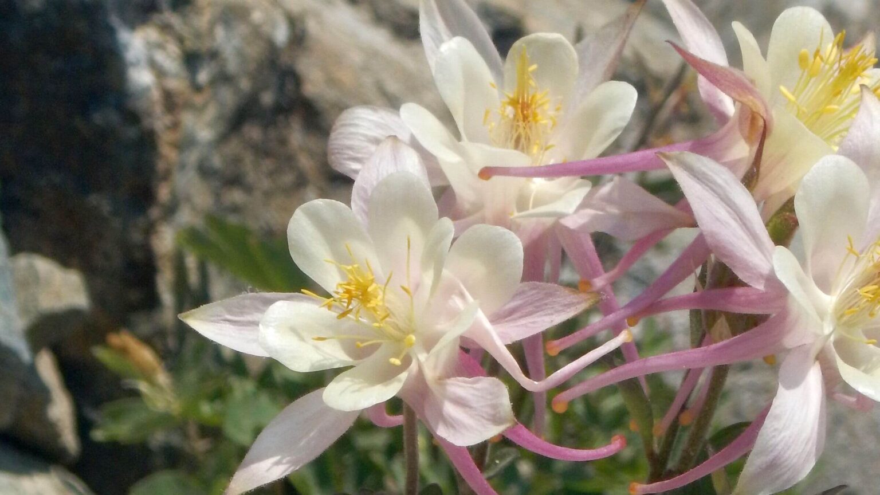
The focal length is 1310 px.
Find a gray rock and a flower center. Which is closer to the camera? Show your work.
Gray rock: pixel (48, 298), depth ≈ 33.2 cm
Flower center: pixel (369, 306), depth ≈ 19.2 cm
Comparison: 19.2 < 33.2
Answer: flower center
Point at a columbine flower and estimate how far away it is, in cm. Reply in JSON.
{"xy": [392, 321], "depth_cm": 19.4}
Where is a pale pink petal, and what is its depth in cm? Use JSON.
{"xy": [725, 216], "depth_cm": 17.8}
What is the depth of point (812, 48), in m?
0.206
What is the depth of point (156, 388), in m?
0.313
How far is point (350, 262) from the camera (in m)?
0.198
